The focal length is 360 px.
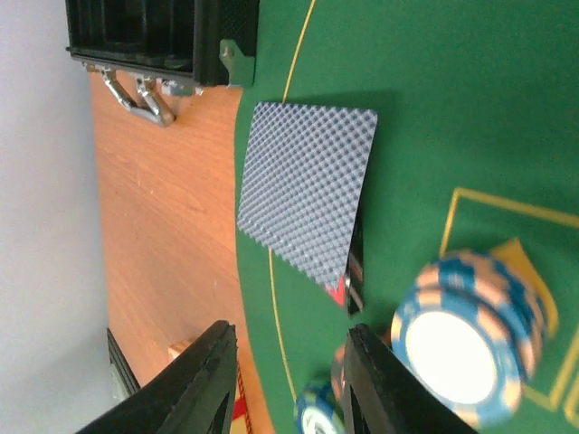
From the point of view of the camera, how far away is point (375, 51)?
0.128 meters

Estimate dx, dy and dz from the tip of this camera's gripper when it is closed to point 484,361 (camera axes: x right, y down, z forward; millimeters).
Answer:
(53, 6, 2)

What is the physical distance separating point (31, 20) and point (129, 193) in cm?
26.3

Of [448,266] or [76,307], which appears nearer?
[448,266]

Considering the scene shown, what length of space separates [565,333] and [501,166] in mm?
49

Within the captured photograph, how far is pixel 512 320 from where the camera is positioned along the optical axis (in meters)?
0.093

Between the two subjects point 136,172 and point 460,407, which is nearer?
point 460,407

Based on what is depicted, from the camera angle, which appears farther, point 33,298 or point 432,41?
point 33,298

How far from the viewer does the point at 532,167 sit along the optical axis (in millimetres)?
96

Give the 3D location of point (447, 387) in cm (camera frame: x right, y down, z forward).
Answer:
(4.8, 5.2, 10.7)

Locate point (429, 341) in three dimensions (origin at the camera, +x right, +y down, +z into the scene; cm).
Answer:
(4.3, 3.9, 10.9)

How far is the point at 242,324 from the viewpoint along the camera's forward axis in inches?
9.48

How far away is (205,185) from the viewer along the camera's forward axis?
0.821ft

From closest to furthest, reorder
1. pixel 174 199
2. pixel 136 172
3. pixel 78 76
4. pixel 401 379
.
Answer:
pixel 401 379
pixel 174 199
pixel 136 172
pixel 78 76

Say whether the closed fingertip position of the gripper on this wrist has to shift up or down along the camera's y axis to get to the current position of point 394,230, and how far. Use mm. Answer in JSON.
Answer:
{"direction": "up", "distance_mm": 29}

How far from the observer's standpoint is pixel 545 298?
3.85 inches

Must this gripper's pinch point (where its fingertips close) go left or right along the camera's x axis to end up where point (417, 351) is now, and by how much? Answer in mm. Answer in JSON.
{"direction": "right", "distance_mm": 40}

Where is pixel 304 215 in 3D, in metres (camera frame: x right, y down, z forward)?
(0.006, 0.000, 0.153)

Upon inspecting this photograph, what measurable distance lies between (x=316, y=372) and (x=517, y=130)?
144 millimetres

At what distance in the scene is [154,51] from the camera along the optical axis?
0.212m

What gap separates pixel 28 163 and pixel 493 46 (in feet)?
1.861

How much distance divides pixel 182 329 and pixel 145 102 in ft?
0.684

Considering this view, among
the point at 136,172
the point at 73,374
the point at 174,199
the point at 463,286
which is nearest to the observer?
the point at 463,286

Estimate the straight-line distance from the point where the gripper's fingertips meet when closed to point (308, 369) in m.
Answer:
0.104

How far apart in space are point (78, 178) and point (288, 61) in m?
0.485

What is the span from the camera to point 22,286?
53.1cm

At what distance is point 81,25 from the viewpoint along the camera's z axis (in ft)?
1.097
